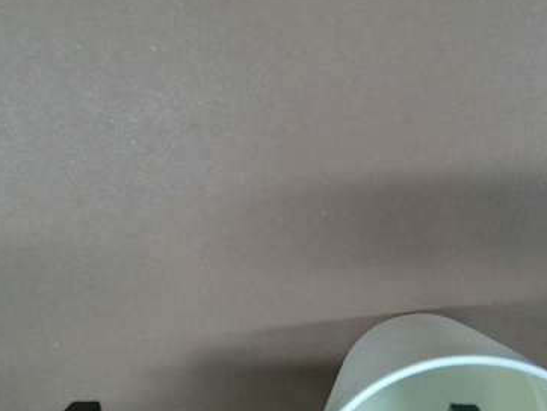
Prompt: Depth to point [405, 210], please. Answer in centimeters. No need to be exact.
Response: Approximately 20 cm.

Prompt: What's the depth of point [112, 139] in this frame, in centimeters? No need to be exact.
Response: Approximately 21 cm.

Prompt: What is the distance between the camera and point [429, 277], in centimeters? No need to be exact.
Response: Approximately 20 cm.

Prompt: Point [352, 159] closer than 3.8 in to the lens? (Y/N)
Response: N.

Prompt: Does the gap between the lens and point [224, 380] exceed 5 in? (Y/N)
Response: Y.

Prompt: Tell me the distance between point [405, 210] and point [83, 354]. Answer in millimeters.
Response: Approximately 126 mm.

